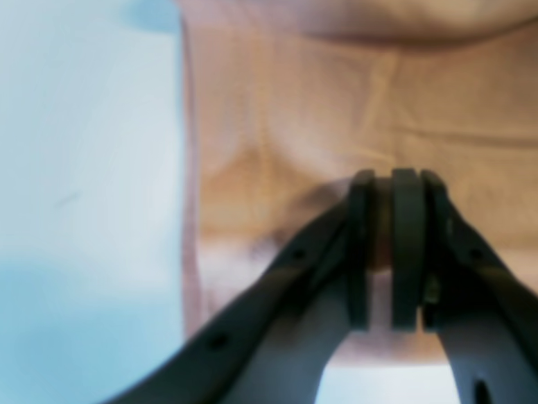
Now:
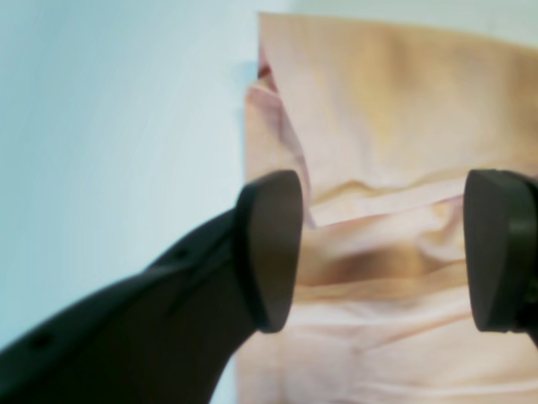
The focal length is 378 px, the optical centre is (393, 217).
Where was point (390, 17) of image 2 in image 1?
out of view
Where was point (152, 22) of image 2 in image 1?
out of view
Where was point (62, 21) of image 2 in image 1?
out of view
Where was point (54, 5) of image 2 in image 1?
out of view
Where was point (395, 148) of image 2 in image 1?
out of view
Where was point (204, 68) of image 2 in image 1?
out of view
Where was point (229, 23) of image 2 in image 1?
out of view
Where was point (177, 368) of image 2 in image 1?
on the gripper
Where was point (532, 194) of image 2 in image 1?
on the gripper
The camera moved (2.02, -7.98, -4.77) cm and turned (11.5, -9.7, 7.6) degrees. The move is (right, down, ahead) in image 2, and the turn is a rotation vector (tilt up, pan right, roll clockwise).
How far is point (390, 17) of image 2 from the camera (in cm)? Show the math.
In image 1: out of view, so can't triangulate
Depth by eye ≈ 20.3 cm
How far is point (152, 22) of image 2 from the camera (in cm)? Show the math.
In image 1: out of view, so can't triangulate
Depth by eye ≈ 24.5 cm
